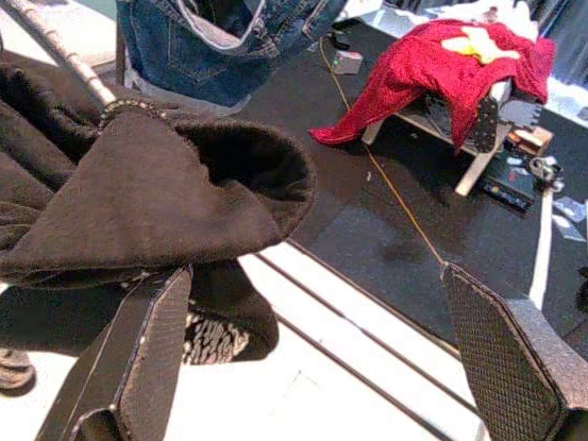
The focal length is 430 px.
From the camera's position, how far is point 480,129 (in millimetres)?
1405

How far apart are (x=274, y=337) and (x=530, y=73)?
5.904 ft

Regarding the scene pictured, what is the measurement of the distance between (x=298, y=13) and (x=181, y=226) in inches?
22.46

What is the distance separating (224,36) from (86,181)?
0.523 metres

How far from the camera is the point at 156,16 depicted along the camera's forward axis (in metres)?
0.563

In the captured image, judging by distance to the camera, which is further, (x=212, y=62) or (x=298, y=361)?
(x=298, y=361)

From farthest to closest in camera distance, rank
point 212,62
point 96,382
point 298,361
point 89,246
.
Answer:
point 298,361 → point 212,62 → point 89,246 → point 96,382

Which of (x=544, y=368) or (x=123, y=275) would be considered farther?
(x=123, y=275)

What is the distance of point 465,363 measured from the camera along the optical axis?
0.098 metres

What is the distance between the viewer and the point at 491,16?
1.770 metres

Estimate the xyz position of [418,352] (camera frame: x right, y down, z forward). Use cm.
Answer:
(32.6, 34.7, 115.2)

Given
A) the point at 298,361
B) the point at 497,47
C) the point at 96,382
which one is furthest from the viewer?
the point at 497,47

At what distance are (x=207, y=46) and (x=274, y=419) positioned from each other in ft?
2.418

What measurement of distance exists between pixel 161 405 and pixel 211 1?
621 millimetres

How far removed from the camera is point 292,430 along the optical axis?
905 mm

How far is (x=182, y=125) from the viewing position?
0.143 metres

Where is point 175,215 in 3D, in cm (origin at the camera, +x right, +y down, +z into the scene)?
(-3.0, -0.1, 10.9)

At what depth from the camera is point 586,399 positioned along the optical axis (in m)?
0.069

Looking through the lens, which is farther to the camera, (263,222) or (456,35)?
(456,35)

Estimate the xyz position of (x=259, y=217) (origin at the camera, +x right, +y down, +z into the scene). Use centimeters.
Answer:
(-1.0, -0.1, 12.7)

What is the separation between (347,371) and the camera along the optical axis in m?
1.043

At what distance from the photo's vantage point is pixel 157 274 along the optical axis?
3.83 inches
